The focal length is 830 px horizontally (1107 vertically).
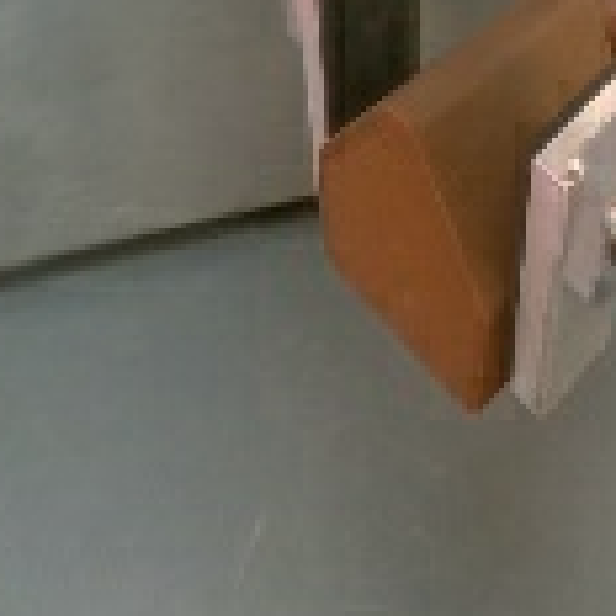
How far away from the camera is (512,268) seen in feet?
0.41

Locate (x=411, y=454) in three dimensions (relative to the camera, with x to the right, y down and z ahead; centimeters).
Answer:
(3.1, 3.3, 24.6)

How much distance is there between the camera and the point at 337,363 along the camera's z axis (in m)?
0.27

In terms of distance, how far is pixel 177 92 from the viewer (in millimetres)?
283

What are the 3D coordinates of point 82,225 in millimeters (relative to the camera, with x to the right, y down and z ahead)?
(-72, -19, 283)

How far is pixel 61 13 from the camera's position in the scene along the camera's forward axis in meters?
0.28

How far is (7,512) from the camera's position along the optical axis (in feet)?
0.80

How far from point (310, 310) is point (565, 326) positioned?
163 mm

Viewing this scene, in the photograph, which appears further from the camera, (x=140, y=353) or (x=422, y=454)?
(x=140, y=353)

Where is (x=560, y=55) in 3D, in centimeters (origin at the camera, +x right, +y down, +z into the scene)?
(4.0, -3.0, 13.0)

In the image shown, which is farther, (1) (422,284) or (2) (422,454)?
(2) (422,454)

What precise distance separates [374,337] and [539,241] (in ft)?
0.52

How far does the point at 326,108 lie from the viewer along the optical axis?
0.479ft

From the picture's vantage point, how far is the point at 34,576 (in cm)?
23.2

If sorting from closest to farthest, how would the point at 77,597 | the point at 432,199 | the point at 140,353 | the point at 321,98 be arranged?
1. the point at 432,199
2. the point at 321,98
3. the point at 77,597
4. the point at 140,353

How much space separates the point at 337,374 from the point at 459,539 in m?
0.06

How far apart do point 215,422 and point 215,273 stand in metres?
0.05

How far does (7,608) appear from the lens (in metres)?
0.23

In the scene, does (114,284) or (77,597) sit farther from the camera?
(114,284)

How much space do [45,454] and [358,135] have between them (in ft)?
0.52

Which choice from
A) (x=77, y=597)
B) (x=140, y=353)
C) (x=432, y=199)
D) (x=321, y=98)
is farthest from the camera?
(x=140, y=353)

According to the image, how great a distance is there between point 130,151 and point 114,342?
47 millimetres

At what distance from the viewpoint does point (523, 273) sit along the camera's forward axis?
0.12 meters
